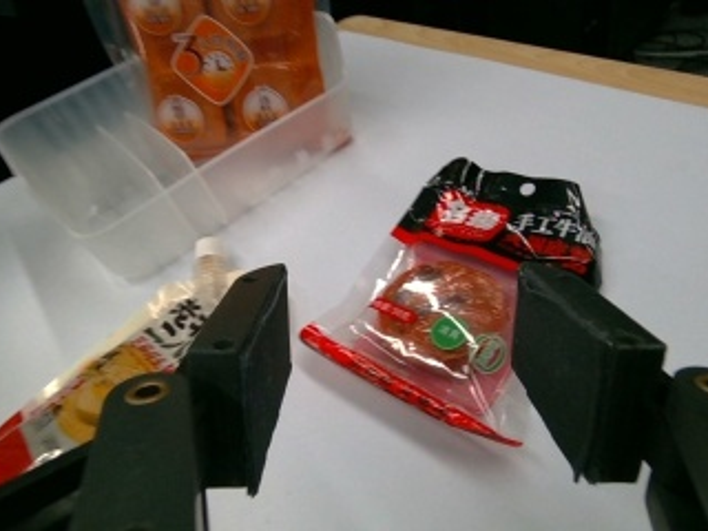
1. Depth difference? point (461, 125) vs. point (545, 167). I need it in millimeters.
60 millimeters farther.
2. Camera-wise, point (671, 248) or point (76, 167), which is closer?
I'd say point (671, 248).
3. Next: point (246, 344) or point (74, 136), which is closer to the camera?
It looks like point (246, 344) is nearer.
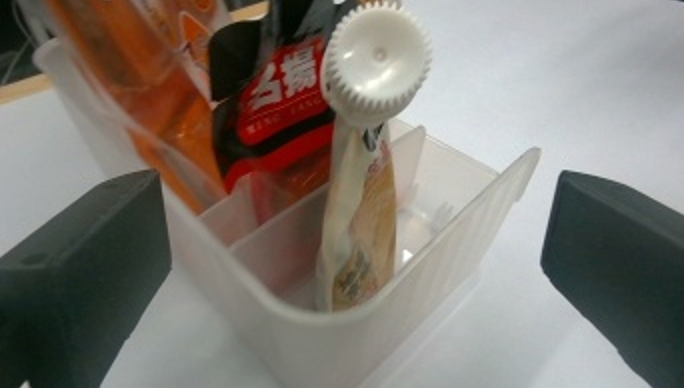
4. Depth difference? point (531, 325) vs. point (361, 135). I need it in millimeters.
96 millimeters farther.
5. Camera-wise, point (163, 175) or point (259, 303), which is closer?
I'd say point (259, 303).
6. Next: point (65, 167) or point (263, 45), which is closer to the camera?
It looks like point (263, 45) is nearer.
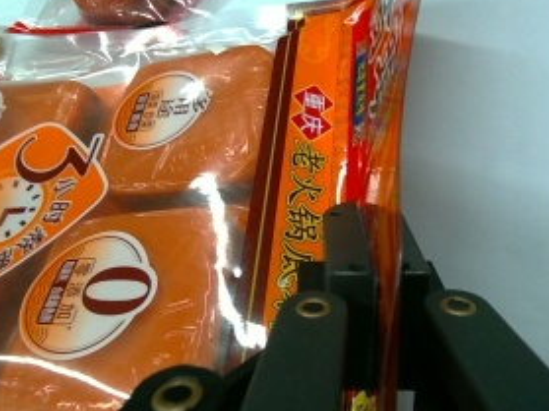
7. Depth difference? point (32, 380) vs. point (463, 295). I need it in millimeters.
39 millimeters farther.
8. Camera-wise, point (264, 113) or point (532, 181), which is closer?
I'd say point (532, 181).
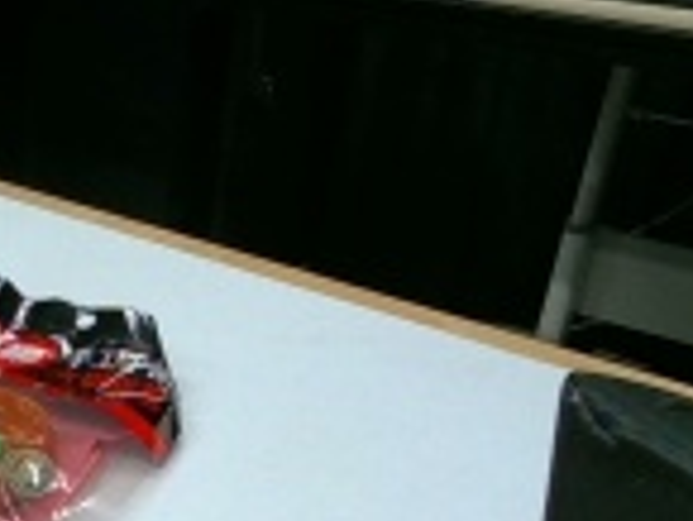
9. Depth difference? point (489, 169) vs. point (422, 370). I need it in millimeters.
1871 millimeters farther.
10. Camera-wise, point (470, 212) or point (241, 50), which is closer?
I'd say point (241, 50).
